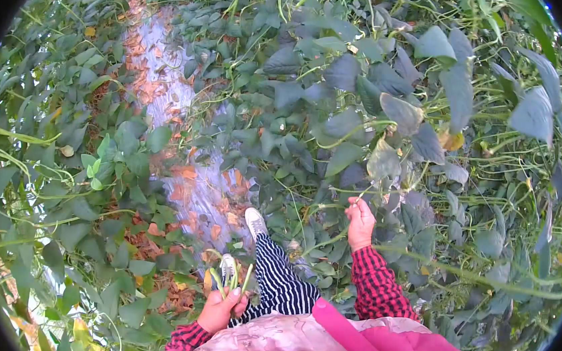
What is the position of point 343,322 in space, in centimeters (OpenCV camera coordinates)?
(6.9, 16.3, 17.7)

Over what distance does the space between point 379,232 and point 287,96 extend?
52.0 centimetres

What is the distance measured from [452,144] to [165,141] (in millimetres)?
785

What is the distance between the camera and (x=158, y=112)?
3.221ft

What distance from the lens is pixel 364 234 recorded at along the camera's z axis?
16.40 inches

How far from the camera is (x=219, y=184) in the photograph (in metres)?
1.050

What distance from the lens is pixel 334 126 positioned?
0.355m

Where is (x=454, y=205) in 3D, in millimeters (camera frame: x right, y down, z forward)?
(397, 67, 340)

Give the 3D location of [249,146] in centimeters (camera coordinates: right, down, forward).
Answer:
(-13.0, -11.7, 83.2)

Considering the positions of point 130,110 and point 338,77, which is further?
point 130,110

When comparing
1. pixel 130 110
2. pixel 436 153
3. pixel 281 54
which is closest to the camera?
pixel 436 153

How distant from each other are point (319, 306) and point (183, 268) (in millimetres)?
844

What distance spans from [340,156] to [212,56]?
0.812 m

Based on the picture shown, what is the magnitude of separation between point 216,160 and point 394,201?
83.9 cm

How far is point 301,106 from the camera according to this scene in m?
0.741

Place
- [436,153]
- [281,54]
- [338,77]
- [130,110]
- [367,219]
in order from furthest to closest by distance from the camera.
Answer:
[130,110] → [281,54] → [367,219] → [338,77] → [436,153]

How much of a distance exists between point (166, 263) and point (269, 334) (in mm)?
814

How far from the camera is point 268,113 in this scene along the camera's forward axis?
0.897 m

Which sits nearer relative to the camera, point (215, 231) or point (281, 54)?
point (281, 54)

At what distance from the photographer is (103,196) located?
53.4 cm

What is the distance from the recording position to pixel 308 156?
718 mm

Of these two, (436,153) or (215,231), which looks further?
(215,231)

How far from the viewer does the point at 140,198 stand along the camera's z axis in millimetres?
650
